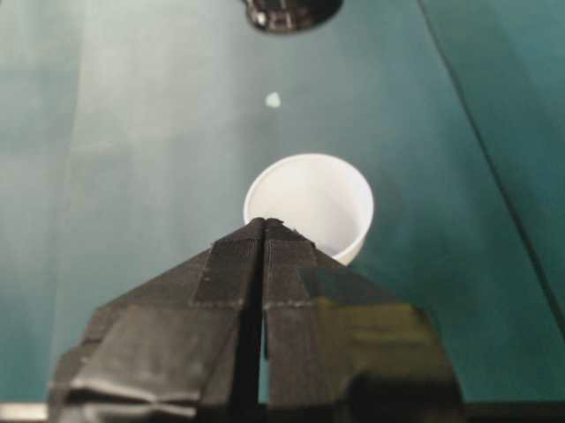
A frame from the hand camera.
**What depth does the camera see the point at 18,28 at?
Options: 33.2cm | 117.5cm | 62.4cm**
62.4cm

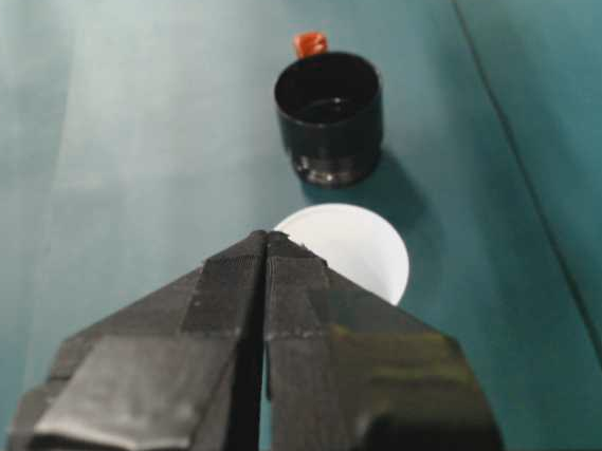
**What depth does the camera see the point at 480,276 at?
Options: 40.6cm | 114.1cm | 68.0cm | 24.2cm**
40.6cm

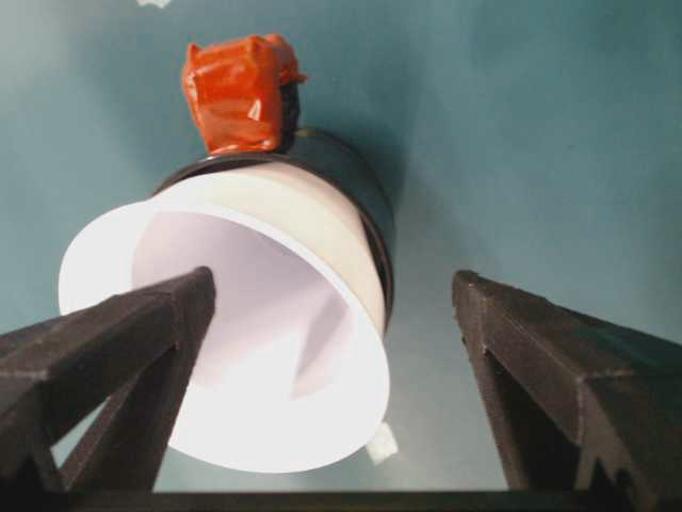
**What depth does the camera see the point at 223,189 at?
Options: 8.0cm | 14.7cm**
14.7cm

